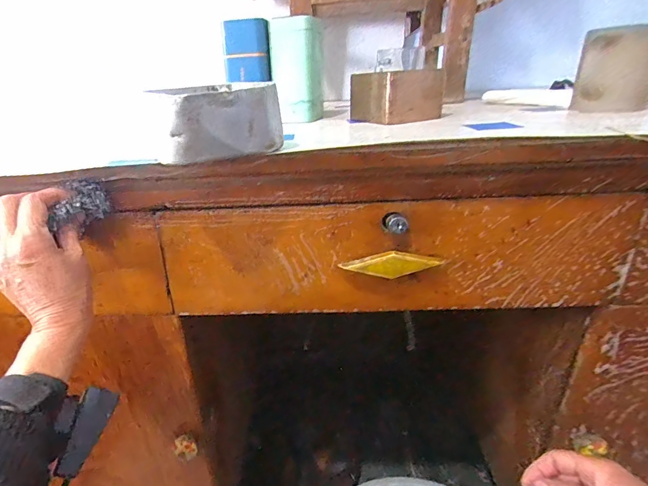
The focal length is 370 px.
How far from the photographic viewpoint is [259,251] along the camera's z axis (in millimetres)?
409

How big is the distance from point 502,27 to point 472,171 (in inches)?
38.70

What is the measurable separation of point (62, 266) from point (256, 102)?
227 millimetres

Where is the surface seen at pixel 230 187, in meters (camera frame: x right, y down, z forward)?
(-0.098, -0.057, 0.377)

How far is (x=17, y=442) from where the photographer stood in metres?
0.249

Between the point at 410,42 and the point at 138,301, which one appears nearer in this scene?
the point at 138,301

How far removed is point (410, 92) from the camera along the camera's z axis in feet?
1.665

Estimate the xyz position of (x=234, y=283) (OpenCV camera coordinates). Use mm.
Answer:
(-106, 47, 423)

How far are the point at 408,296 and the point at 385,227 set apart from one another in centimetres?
9.0

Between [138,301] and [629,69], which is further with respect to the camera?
[629,69]

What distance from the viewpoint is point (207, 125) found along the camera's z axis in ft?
0.995

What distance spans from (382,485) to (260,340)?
0.446 m

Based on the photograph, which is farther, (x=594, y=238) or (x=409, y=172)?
(x=594, y=238)

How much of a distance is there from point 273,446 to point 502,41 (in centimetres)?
126.8

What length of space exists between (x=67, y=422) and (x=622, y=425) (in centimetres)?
65.4

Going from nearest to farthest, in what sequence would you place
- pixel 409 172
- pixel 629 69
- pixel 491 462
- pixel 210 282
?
pixel 409 172 → pixel 210 282 → pixel 629 69 → pixel 491 462

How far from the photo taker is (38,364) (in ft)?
0.914

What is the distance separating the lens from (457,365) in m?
0.892

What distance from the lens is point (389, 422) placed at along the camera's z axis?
98.3cm

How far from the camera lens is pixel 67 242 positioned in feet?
1.121

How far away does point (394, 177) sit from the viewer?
38.3cm

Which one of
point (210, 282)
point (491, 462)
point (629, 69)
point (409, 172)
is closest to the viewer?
point (409, 172)

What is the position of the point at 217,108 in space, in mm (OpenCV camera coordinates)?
(-89, -111, 300)
